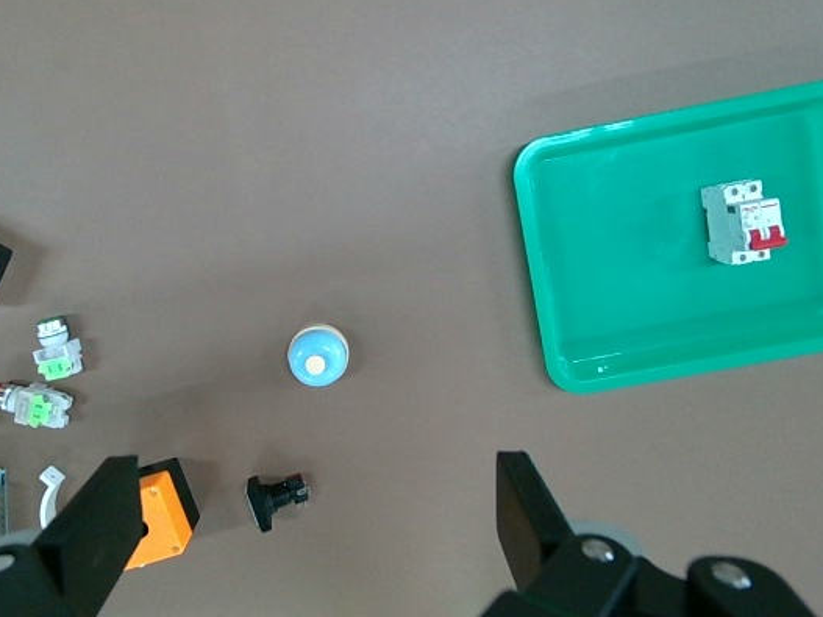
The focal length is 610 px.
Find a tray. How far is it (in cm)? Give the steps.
Pixel: (637, 308)
Edge pixels: (678, 109), (723, 368)
Apparent size = sqrt((723 - 678)^2 + (368 - 109)^2) = 263 px
Real size: about 26.6 cm
Depth = focal length * real size / apparent size = 610 * 26.6 / 263 = 61.7 cm
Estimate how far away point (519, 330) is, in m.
0.641
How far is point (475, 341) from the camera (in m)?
0.644
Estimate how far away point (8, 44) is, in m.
0.624
